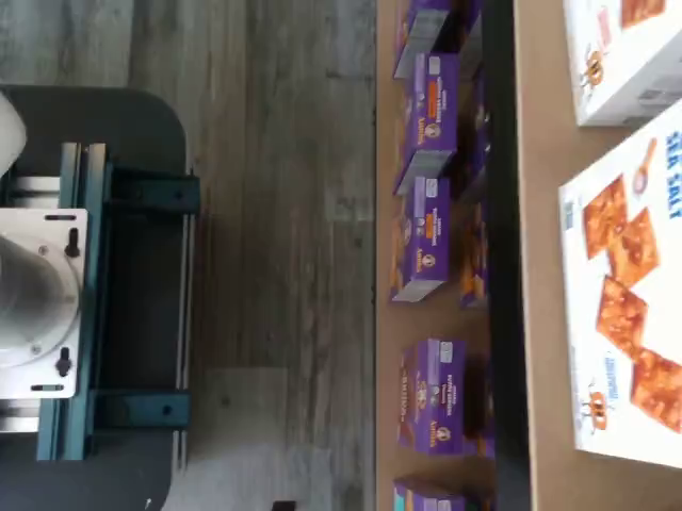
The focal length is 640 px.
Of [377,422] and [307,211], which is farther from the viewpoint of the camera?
[307,211]

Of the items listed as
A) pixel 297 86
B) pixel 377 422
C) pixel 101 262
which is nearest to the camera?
pixel 101 262

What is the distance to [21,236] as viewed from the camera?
637mm

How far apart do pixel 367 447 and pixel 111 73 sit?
2.504 ft

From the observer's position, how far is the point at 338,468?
1.008 metres

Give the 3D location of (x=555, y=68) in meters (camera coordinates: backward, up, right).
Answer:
(-0.374, 0.115, 0.119)

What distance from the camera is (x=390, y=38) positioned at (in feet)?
3.598

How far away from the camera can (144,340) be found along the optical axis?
709 mm

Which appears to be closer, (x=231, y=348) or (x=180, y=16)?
(x=231, y=348)

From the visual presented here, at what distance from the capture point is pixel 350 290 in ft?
3.508

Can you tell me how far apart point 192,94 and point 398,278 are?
1.667 ft

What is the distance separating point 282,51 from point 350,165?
24.3 centimetres

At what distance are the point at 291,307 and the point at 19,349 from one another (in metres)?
0.494

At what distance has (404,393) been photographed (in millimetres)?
918

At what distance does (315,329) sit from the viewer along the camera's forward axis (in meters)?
1.051

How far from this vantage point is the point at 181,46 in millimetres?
1137

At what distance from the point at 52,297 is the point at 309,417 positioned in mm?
508

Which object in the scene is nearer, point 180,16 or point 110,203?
point 110,203

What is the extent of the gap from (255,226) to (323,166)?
15.8cm

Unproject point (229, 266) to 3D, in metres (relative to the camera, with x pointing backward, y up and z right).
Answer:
(-1.060, 0.001, -0.199)

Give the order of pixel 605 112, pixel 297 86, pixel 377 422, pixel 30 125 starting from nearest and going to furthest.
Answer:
1. pixel 605 112
2. pixel 30 125
3. pixel 377 422
4. pixel 297 86

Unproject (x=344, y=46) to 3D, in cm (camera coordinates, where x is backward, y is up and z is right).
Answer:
(-116.0, 39.8, -1.0)

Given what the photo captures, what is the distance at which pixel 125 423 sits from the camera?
659mm
